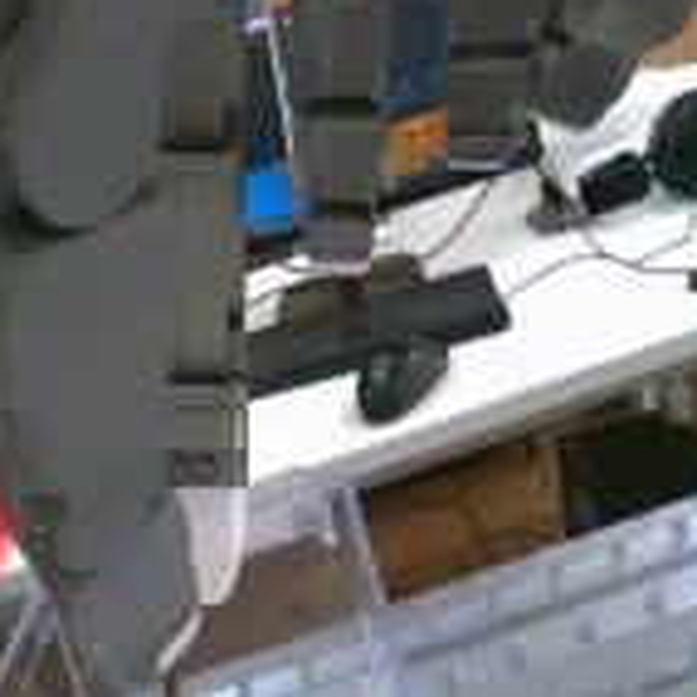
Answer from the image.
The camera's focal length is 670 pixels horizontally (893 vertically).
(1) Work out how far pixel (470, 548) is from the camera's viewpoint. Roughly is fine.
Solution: 173 cm
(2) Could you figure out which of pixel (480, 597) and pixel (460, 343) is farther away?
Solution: Pixel (460, 343)
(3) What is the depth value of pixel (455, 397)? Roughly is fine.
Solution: 59 cm
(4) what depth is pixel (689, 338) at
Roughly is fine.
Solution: 58 cm
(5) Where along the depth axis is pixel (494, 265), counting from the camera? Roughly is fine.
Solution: 87 cm
